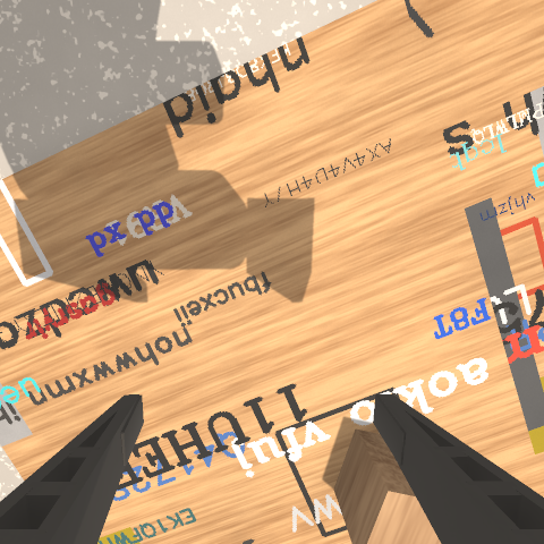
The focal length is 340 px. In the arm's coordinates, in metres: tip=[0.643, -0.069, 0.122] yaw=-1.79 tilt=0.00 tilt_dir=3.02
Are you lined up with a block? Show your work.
Block: pixel (379, 496)
Going straight down, the gripper lands at: (248, 323)
Error right in the image ≈ 0.061 m
Error up in the image ≈ -0.072 m
Image right, in the arm's axes = (cos(yaw), sin(yaw)) = (cos(-1.79), sin(-1.79)) = (-0.217, -0.976)
Image up, in the arm's axes = (-sin(yaw), cos(yaw)) = (0.976, -0.217)
Move = error right × image right + error up × image up = 0.061 × (-0.217, -0.976) + (-0.072) × (0.976, -0.217) = (-0.084, -0.044) m
Target = tip + move = (0.643, -0.069) + (-0.084, -0.044) = (0.559, -0.113) m
Distance to move = √((-0.084)² + (-0.044)²) = 0.095 m
Lined up (within 0.02 m)? 0.095 ≥ 0.02, so no
